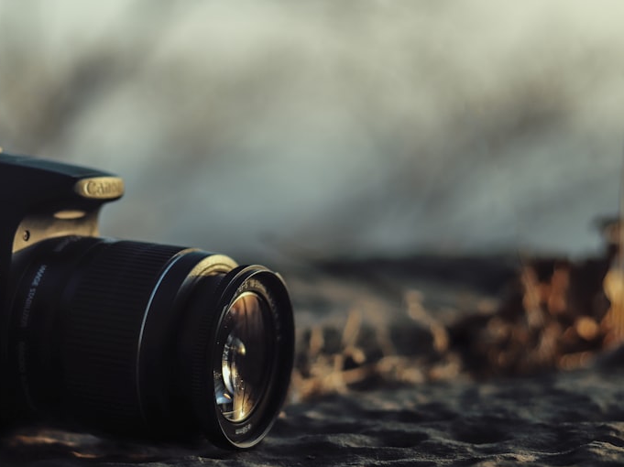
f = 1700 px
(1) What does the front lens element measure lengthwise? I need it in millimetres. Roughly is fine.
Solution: 44
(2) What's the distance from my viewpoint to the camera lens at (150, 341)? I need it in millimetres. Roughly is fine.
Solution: 545
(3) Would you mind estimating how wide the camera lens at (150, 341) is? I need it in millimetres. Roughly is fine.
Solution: 63
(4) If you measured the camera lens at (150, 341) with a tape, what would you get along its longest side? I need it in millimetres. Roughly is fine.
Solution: 94
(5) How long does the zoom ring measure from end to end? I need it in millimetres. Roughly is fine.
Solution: 61
